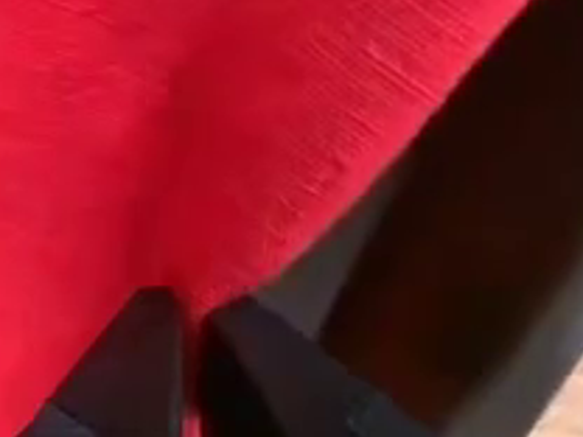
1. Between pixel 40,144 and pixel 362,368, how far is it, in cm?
around 5.3 cm
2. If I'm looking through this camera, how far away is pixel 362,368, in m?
around 0.129 m
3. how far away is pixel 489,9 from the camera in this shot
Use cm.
around 11.0 cm
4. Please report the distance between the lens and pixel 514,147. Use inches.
around 4.6 in
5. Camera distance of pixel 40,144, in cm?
around 10.8 cm
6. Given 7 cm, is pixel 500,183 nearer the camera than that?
no
